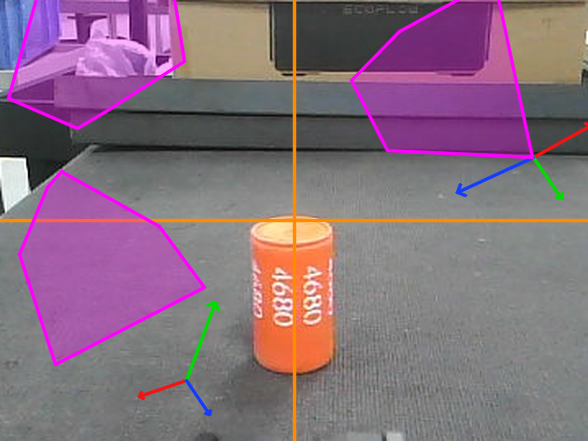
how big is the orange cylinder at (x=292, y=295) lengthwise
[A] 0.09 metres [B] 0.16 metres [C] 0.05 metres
A
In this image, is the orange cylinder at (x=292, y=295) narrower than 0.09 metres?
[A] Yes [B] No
A
